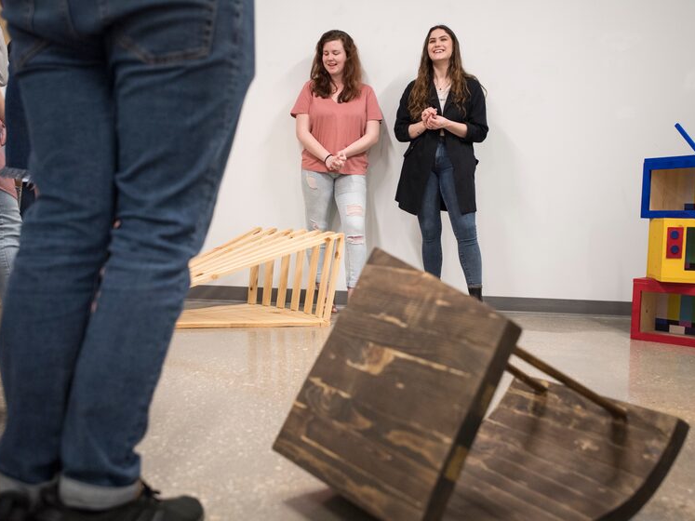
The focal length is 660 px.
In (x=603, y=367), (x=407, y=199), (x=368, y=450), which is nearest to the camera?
(x=368, y=450)

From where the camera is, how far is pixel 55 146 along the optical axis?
766 millimetres

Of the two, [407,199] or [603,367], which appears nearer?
[603,367]

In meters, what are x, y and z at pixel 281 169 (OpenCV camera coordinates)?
(-0.37, -0.51, 3.75)

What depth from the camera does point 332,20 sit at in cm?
361

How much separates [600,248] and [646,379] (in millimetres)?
1532

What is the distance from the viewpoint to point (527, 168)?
346 cm

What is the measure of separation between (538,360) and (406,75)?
2.83m

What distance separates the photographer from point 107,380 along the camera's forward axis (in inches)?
28.5

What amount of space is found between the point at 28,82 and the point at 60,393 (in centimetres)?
37

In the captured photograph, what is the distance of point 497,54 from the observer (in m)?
3.45

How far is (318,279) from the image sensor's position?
359 centimetres

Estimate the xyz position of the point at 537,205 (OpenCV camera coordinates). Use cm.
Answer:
(100, -29, 346)

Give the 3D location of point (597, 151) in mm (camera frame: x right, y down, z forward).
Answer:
(1289, -563, 3383)

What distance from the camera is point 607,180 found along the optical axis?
11.1 feet

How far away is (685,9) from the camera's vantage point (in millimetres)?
3259

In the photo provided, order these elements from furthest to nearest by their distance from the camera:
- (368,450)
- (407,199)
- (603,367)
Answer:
(407,199) → (603,367) → (368,450)

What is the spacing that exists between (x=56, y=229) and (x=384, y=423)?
18.8 inches

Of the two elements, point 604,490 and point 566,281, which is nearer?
point 604,490

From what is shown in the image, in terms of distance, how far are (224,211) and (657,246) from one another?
228 centimetres

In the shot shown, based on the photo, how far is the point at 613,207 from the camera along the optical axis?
3.38 metres

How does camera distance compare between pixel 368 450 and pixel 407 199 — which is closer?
pixel 368 450

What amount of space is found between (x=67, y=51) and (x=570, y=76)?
10.1ft
